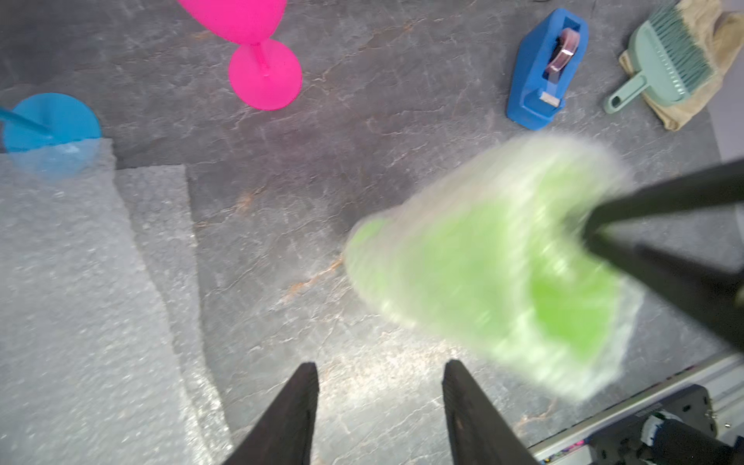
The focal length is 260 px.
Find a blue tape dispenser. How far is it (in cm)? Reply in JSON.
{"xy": [554, 45], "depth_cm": 30.3}
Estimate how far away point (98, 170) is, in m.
0.246
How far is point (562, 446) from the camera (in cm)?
31.8
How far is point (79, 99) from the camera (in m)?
0.251
